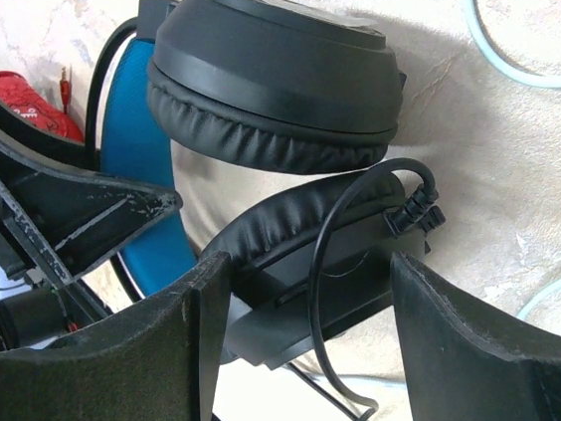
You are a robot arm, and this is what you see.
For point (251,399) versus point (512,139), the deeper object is point (251,399).
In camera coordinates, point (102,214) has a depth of 242 millimetres.
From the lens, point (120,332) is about 80 millimetres away.
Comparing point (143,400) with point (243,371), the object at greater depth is point (243,371).
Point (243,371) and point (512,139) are 261 millimetres apart.
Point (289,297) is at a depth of 142 millimetres.
